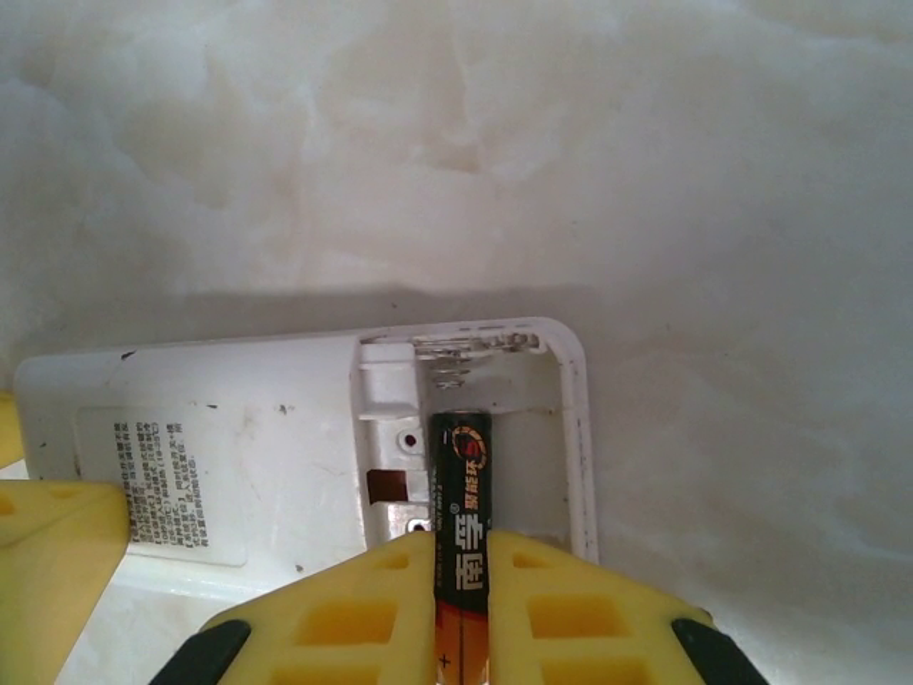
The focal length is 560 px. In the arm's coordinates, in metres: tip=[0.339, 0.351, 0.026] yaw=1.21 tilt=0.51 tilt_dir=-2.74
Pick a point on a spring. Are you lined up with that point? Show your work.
Spring: at (454, 374)
Where the gripper would land: (460, 560)
Gap right in the image ≈ -0.006 m
Gap up in the image ≈ 0.029 m
Image right, in the arm's axes = (cos(yaw), sin(yaw)) = (cos(1.21), sin(1.21)) = (0.353, 0.936)
Image up, in the arm's axes = (-sin(yaw), cos(yaw)) = (-0.936, 0.353)
Move = gap right × image right + gap up × image up = -0.006 × (0.353, 0.936) + 0.029 × (-0.936, 0.353) = (-0.029, 0.005) m
Target = tip + move = (0.339, 0.351) + (-0.029, 0.005) = (0.310, 0.356) m
Length of the move = √((-0.029)² + 0.005²) = 0.029 m
Lined up (within 0.02 m)? 0.029 ≥ 0.02, so no
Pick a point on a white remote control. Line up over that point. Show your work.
White remote control: at (214, 428)
Where the gripper would land: (460, 560)
Gap right in the image ≈ -0.046 m
Gap up in the image ≈ 0.019 m
Image right, in the arm's axes = (cos(yaw), sin(yaw)) = (cos(1.21), sin(1.21)) = (0.353, 0.936)
Image up, in the arm's axes = (-sin(yaw), cos(yaw)) = (-0.936, 0.353)
Move = gap right × image right + gap up × image up = -0.046 × (0.353, 0.936) + 0.019 × (-0.936, 0.353) = (-0.034, -0.036) m
Target = tip + move = (0.339, 0.351) + (-0.034, -0.036) = (0.305, 0.315) m
Length of the move = √((-0.034)² + (-0.036)²) = 0.050 m
Lined up before the move (within 0.02 m)? 0.050 ≥ 0.02, so no
